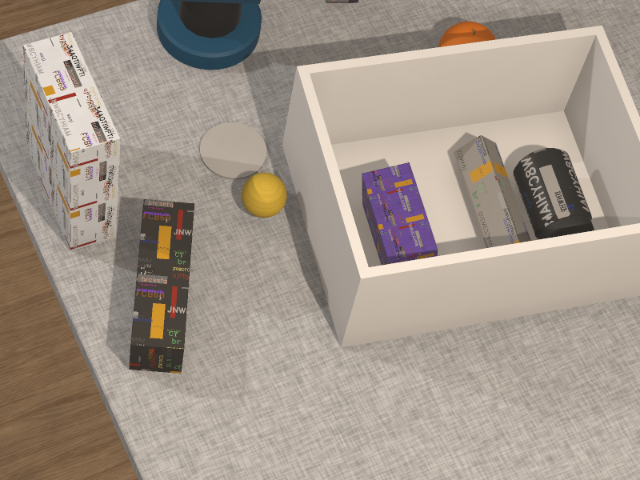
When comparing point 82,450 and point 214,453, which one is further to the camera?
point 82,450

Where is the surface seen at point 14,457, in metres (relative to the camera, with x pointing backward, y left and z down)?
(-2.951, 0.524, 0.373)

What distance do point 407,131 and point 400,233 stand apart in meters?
0.22

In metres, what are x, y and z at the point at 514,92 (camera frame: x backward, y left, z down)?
(-2.232, -0.253, -0.192)

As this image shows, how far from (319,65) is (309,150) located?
0.10 meters

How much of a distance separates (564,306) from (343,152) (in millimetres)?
347

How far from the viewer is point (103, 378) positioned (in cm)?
202.2

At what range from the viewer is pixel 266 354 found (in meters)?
2.06

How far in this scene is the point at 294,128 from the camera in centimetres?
214.0

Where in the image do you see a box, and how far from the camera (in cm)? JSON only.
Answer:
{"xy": [162, 286], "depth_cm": 202.0}

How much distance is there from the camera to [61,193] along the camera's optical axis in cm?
204.3

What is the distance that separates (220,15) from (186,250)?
34.6cm

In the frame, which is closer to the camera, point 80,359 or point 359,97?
point 359,97

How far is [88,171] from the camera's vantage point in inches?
77.44

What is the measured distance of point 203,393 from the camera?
202.8 centimetres

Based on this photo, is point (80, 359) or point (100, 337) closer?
point (100, 337)

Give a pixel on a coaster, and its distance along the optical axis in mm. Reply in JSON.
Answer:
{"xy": [233, 150], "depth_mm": 2204}

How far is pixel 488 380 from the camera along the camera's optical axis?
208.4 centimetres

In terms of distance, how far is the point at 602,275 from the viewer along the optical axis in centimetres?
209.2
